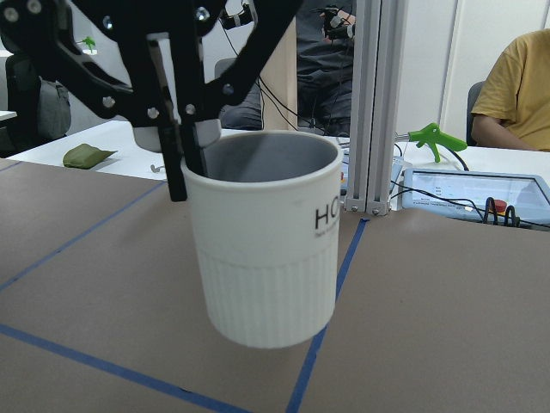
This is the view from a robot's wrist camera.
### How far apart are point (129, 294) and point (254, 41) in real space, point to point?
386 mm

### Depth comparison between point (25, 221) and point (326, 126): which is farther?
point (326, 126)

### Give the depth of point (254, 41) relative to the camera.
177 mm

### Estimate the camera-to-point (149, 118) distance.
190 mm

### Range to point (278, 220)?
187 mm

